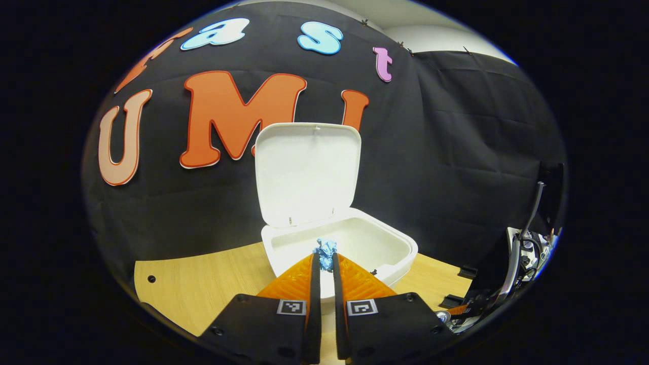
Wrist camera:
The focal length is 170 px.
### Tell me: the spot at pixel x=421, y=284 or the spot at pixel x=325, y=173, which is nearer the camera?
The spot at pixel x=325, y=173

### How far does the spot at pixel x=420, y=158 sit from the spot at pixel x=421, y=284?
About 68.3 centimeters

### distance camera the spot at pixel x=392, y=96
About 68.1 centimeters

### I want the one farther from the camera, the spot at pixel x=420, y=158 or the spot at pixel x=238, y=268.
The spot at pixel x=420, y=158

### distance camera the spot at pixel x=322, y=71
About 44.0 centimeters

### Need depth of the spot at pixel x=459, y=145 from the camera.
About 58.2 centimeters

